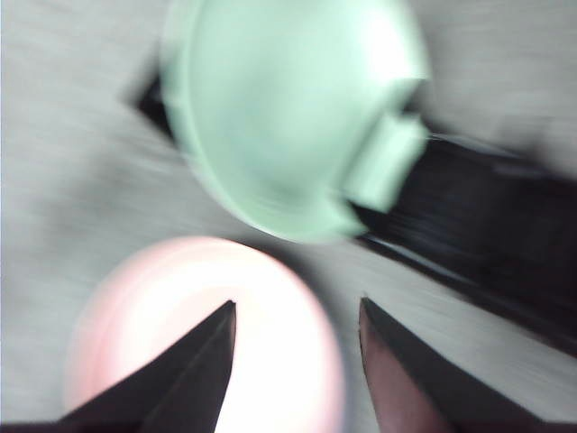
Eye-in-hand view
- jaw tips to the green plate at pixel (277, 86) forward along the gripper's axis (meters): 0.199
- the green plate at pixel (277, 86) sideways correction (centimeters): 1.4 left
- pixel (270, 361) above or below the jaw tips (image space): below
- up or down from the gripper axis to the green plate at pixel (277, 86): up
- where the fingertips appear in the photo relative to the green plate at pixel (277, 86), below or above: below
